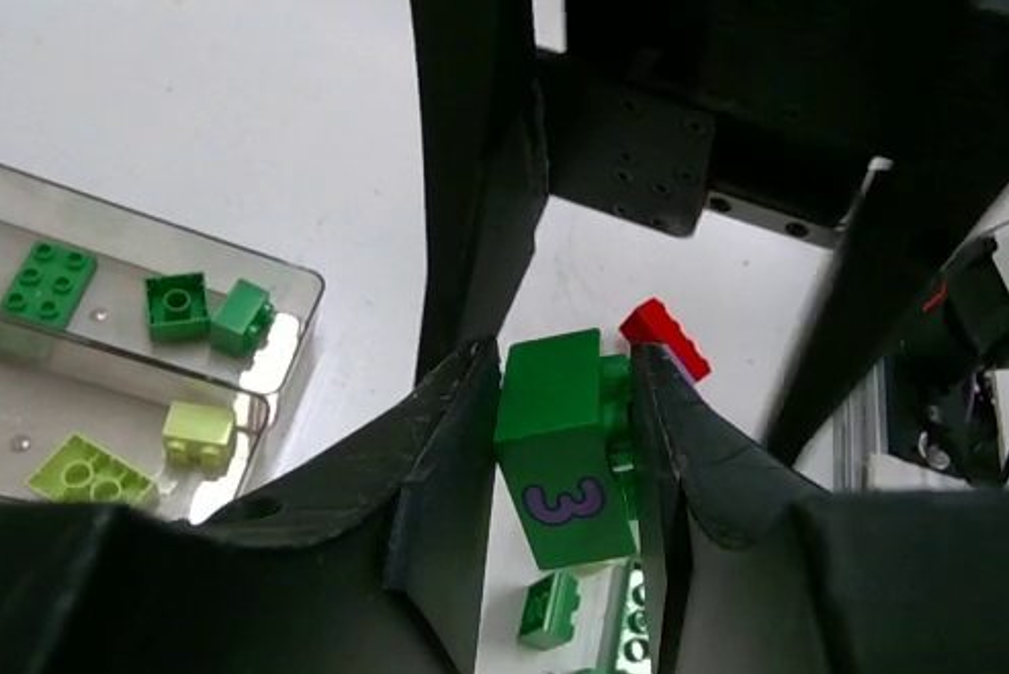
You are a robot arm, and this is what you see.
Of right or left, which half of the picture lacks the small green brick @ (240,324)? Right
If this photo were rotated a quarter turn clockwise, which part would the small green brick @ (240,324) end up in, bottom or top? Top
